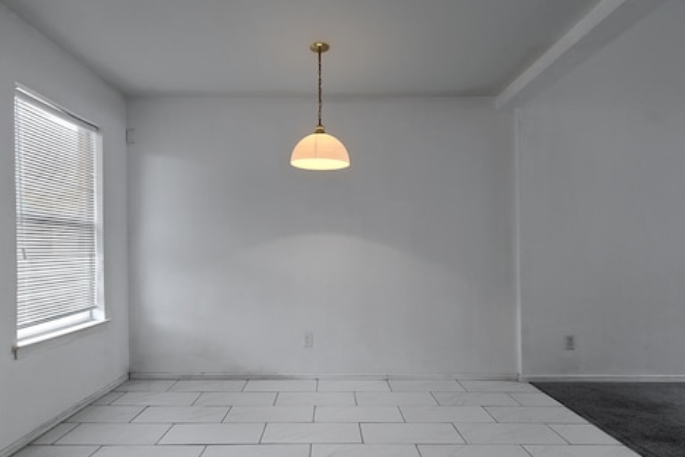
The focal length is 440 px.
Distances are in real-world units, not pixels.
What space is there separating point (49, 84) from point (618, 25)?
3690 millimetres

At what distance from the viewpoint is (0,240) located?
2.51 m

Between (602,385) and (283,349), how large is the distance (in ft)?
9.54

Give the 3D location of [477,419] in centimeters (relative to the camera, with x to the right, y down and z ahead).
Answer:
(96, 137, 315)

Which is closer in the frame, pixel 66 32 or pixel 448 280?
pixel 66 32

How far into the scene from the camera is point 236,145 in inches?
166

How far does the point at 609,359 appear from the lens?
4209 mm

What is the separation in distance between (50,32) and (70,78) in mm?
378

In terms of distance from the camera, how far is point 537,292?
423 centimetres

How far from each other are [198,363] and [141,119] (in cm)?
239

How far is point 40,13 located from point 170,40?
76 cm

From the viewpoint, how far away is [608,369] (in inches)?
165

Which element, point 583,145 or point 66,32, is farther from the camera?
point 583,145

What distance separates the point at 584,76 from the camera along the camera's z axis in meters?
4.36

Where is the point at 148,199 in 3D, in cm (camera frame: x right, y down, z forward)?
(-185, -27, 415)

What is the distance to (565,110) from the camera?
4322 mm

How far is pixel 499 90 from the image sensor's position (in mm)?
4227

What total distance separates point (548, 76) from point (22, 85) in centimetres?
372

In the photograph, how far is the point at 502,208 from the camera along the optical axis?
170 inches

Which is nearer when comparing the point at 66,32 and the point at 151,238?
the point at 66,32

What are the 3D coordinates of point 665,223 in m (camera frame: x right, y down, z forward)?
(3.02, -0.04, 4.32)
